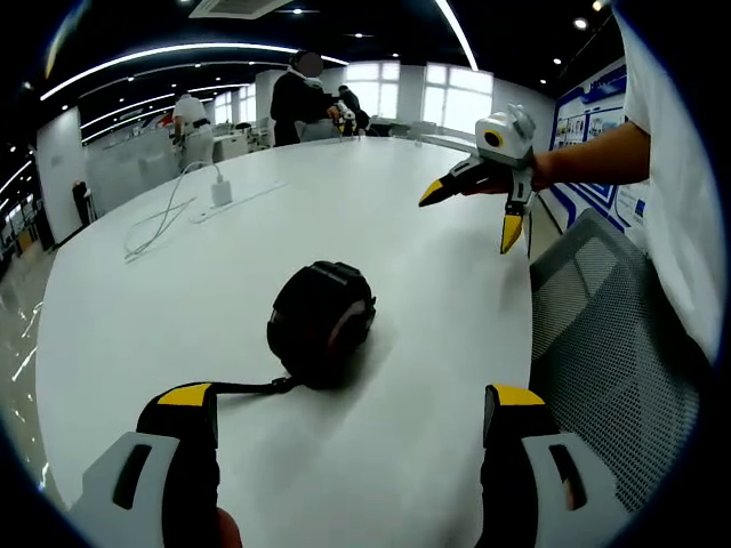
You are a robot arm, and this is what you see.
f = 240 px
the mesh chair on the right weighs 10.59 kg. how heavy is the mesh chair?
the mesh chair weighs 10.59 kg.
Looking at this photo, would you say the point at (235,144) is nearer to the camera than the point at (473,91)? Write 1 for yes and 0 for no.
1
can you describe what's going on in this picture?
a gripper with yellow tips is pointed at a big white table with a rounded black object with a strap on it, plus a white cable further back. someone on the right is holding another gripper, and a few people are standing in the background. it looks like a bright office or lab with a dark ceiling and strip lights.
What is the distance between the camera and the point at (403,97)? (Unit: mm) Roughly is fine. Leave out the unit.
4439
What distance is the point at (409,426) from the camera at? (Unit: mm) Roughly is fine. Leave out the unit.
160
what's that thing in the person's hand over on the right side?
it's a white and black hand-held gripper with yellow fingertips.
Is the tape measure located at (322,322) farther from the camera than the point at (488,298), or is it the other way around?
point at (488,298)
